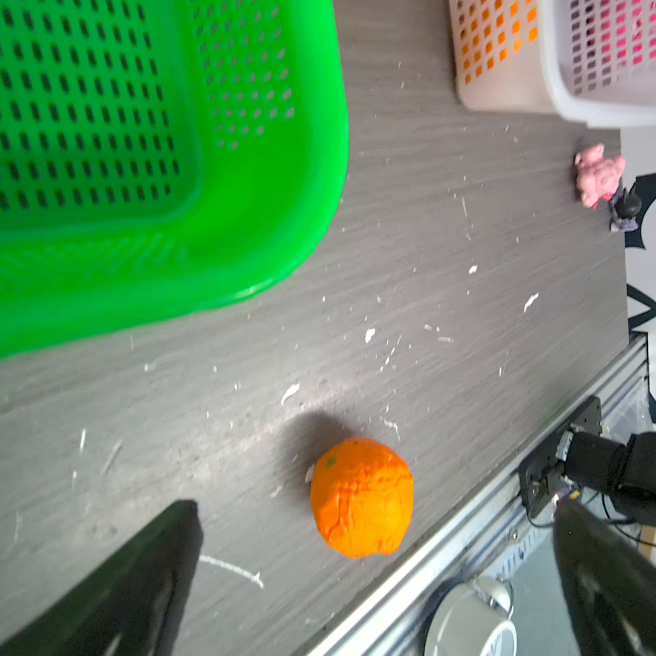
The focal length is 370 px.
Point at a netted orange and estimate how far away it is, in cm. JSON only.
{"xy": [363, 479], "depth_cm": 22.8}
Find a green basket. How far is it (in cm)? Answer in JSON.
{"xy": [89, 160], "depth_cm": 17.7}
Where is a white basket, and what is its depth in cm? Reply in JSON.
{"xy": [581, 60], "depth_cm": 41.5}
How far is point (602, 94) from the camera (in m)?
0.410
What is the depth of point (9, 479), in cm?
17.1
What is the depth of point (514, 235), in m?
0.401
